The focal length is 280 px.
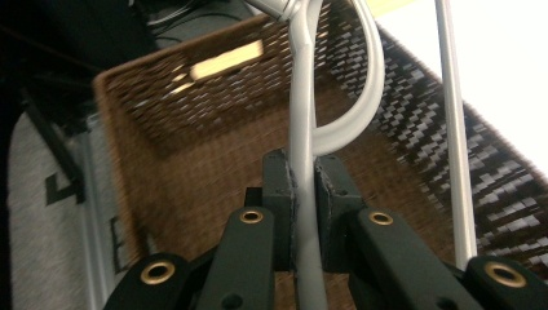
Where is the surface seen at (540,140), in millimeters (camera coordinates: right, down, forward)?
(317, -18, 331)

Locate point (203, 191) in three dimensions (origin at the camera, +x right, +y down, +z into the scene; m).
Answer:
(-0.081, 0.042, 0.320)

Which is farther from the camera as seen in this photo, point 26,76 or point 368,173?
point 26,76

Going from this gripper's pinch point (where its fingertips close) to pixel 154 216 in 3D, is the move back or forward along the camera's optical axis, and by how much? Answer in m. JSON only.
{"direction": "forward", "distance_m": 0.129}

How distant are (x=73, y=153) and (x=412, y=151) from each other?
1415 mm

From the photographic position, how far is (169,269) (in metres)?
0.06

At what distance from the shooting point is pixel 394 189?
12.03 inches

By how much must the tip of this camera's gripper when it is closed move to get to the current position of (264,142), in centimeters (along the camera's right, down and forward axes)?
(-2.2, -2.3, 23.2)

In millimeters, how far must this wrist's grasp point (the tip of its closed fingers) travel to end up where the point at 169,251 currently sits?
182

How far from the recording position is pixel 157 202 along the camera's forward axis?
26.7cm

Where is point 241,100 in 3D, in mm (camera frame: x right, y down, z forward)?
(-43, -71, 363)

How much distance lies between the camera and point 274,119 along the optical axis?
36.0 centimetres

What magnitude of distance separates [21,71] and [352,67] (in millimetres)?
1235

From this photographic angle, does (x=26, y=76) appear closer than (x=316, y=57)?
No

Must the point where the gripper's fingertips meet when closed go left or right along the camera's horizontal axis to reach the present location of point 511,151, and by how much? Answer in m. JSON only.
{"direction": "right", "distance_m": 0.154}

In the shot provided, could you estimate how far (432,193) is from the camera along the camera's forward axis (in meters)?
0.30

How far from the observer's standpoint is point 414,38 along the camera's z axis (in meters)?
0.43

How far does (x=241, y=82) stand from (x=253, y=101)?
0.04 m

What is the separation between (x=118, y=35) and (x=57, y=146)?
55.2 cm

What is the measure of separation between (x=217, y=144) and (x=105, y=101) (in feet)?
0.44

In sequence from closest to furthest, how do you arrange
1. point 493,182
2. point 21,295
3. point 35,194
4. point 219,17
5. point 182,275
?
1. point 182,275
2. point 493,182
3. point 21,295
4. point 35,194
5. point 219,17

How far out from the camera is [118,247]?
1039 millimetres

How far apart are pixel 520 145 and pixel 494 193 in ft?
0.55

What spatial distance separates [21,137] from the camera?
1.30 meters

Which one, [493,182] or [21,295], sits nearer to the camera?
[493,182]

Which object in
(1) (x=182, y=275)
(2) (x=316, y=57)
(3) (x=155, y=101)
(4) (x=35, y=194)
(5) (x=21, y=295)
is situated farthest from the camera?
(4) (x=35, y=194)

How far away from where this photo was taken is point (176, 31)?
5.034 ft
